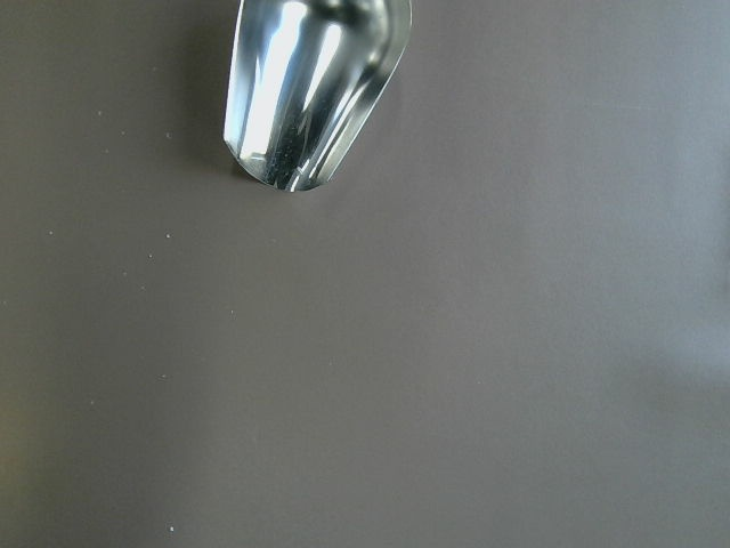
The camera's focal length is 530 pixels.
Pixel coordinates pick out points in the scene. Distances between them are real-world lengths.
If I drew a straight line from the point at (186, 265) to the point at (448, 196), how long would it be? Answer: It's about 17.3 cm.
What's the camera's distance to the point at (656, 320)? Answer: The point at (656, 320) sits about 35.6 cm away.
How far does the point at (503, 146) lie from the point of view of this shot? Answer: About 35.0 cm from the camera.
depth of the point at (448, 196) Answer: Close to 34.6 cm.
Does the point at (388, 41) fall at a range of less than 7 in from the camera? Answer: no
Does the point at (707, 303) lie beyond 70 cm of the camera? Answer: no
